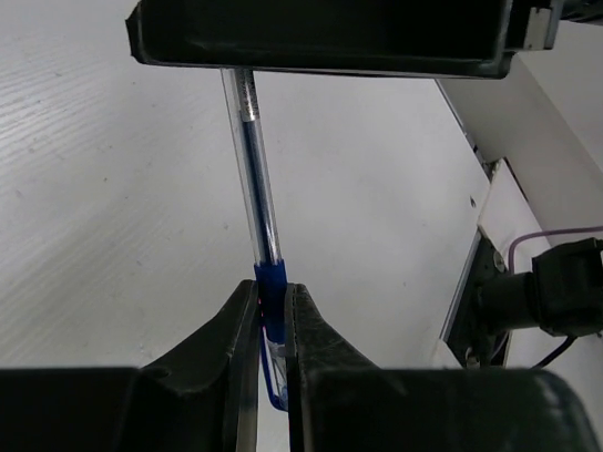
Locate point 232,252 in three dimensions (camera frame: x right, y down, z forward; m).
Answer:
(-0.047, 0.018, 0.291)

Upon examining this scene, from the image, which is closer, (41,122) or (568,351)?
(41,122)

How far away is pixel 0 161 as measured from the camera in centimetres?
20.8

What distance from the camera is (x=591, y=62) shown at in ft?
1.953

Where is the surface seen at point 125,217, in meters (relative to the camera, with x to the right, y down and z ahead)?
(-0.100, -0.005, 0.245)

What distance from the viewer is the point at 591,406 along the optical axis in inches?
28.23

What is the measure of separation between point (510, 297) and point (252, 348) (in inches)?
17.85

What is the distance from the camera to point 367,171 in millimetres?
431

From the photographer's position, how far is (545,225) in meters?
0.749

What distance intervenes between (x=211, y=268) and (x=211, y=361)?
20.0cm

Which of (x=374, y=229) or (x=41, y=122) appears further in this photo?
(x=374, y=229)

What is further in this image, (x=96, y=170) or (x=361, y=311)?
(x=361, y=311)

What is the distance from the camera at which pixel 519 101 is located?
66.1 cm

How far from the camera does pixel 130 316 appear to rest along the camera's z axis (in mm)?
231

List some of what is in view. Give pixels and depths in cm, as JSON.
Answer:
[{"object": "pen", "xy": [255, 182], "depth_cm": 13.6}]

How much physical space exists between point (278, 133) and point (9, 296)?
226 millimetres

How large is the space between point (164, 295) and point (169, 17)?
0.190 m

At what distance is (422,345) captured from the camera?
1.369 ft
